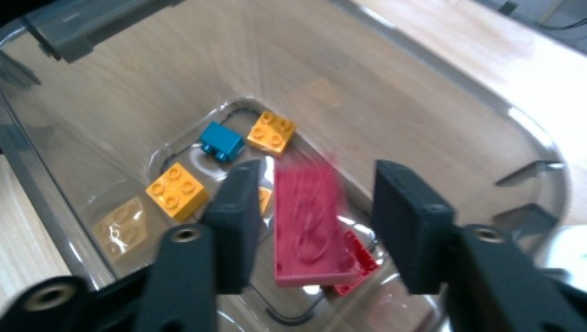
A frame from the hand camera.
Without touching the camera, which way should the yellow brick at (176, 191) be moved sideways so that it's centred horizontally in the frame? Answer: right
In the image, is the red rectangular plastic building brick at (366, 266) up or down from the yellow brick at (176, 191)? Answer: down
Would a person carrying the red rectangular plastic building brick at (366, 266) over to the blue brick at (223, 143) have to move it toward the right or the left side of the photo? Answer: left
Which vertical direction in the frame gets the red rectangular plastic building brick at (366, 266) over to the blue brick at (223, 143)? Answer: up
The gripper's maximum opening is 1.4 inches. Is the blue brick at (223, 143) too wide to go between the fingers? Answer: nope
